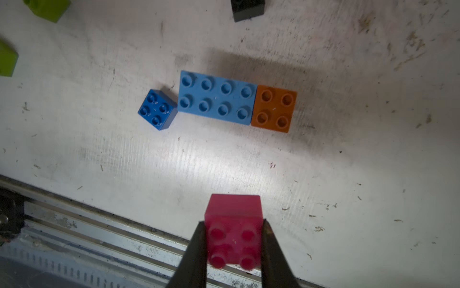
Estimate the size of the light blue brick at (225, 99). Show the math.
True size ~ 6.3 cm
Edges: (179, 90), (253, 105)
Size in pixels = sqrt((253 - 179)**2 + (105 - 90)**2) = 76 px
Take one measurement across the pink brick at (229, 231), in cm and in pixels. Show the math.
True size ~ 3.0 cm
Edges: (206, 231), (261, 232)
Size in pixels = sqrt((261 - 206)**2 + (232 - 231)**2) = 55 px
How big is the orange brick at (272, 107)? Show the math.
True size ~ 3.1 cm
Edges: (254, 104), (292, 112)
Size in pixels = sqrt((292 - 254)**2 + (112 - 104)**2) = 39 px
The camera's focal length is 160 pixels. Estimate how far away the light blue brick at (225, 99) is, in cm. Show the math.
Depth = focal length * true size / size in pixels = 160 * 6.3 / 76 = 13.3 cm
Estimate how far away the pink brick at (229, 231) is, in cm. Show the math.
Depth = focal length * true size / size in pixels = 160 * 3.0 / 55 = 8.7 cm
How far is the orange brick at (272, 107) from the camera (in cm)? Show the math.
Depth = focal length * true size / size in pixels = 160 * 3.1 / 39 = 12.7 cm
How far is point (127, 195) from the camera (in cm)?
22.5
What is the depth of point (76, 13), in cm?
18.7
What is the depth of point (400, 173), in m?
0.188
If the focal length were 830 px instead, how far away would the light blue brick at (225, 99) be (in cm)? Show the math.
Depth = focal length * true size / size in pixels = 830 * 6.3 / 76 = 68.8 cm
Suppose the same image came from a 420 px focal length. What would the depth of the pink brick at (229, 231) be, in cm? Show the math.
Depth = focal length * true size / size in pixels = 420 * 3.0 / 55 = 22.9 cm
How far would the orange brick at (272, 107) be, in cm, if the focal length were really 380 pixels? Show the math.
Depth = focal length * true size / size in pixels = 380 * 3.1 / 39 = 30.2 cm
